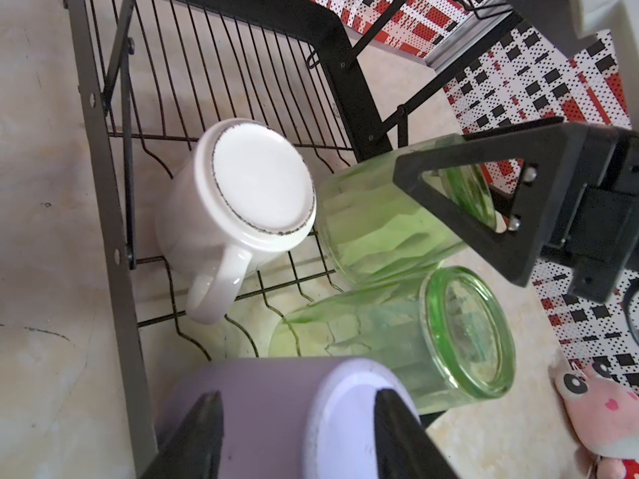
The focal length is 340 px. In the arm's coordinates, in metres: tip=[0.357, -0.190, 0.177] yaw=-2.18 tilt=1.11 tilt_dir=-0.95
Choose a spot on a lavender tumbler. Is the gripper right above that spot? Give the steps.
Lavender tumbler: at (267, 430)
Where the gripper would land: (145, 427)
Error right in the picture: about 0.009 m
Error up in the picture: about -0.003 m
Picture right, in the arm's axes = (cos(yaw), sin(yaw)) = (cos(-2.18), sin(-2.18)) = (-0.572, -0.820)
Picture up, in the arm's axes = (-sin(yaw), cos(yaw)) = (0.820, -0.572)
Move = error right * picture right + error up * picture up = 0.009 * (-0.572, -0.820) + (-0.003) * (0.820, -0.572) = (-0.008, -0.006) m
New position = tip + move = (0.357, -0.190) + (-0.008, -0.006) = (0.349, -0.196) m
Length of the move = sqrt((-0.008)^2 + (-0.006)^2) = 0.010 m
Lined up (within 0.02 m)? 0.010 < 0.02, so yes
